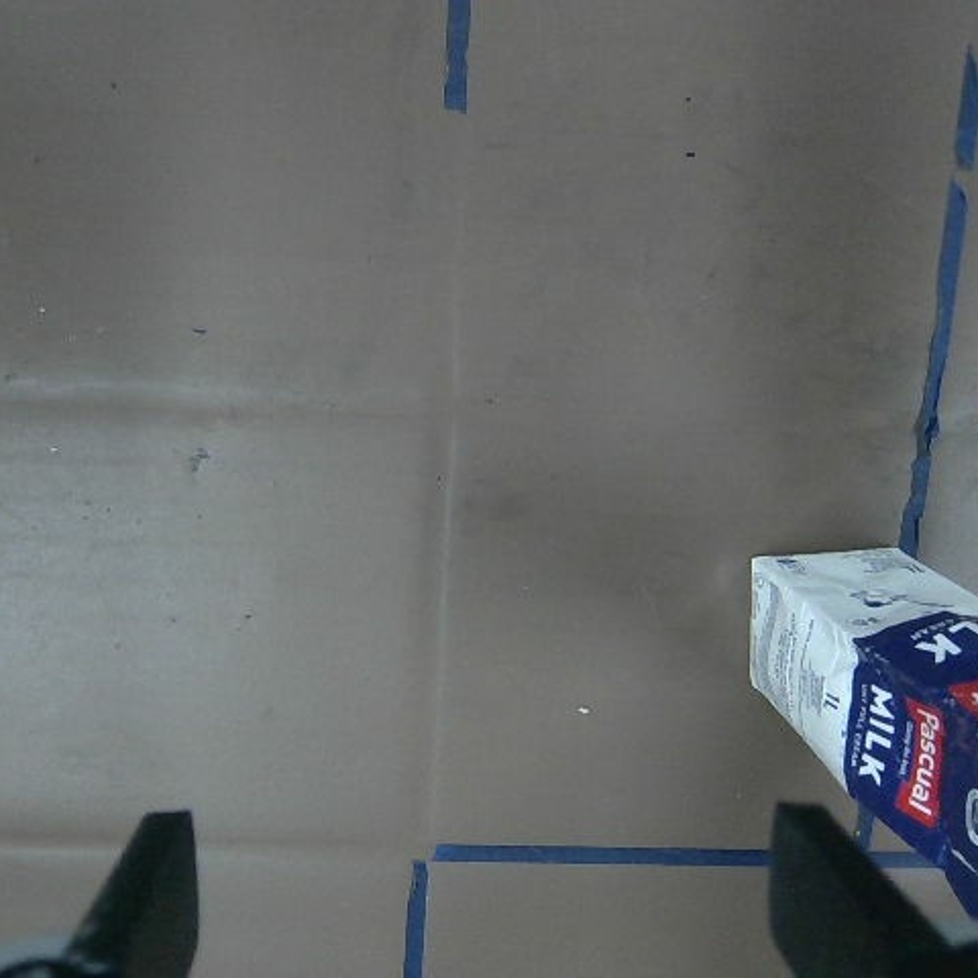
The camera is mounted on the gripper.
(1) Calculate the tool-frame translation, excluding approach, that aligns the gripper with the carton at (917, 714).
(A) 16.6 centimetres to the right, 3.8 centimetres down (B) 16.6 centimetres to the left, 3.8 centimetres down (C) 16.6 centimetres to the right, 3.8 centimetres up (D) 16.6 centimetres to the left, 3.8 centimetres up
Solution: A
